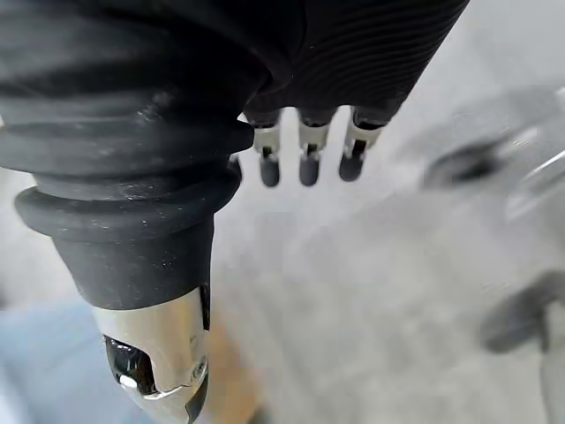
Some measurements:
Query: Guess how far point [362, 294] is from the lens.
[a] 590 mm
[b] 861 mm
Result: a
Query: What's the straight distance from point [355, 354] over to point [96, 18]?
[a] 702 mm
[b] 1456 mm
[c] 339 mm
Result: a
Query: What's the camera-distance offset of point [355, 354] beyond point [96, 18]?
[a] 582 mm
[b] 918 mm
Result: a
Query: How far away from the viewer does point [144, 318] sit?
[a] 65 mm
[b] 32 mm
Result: a
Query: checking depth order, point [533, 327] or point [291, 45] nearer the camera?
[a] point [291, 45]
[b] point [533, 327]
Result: a
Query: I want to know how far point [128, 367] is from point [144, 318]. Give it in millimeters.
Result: 17 mm
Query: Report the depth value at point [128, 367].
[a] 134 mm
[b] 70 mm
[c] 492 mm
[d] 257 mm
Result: b
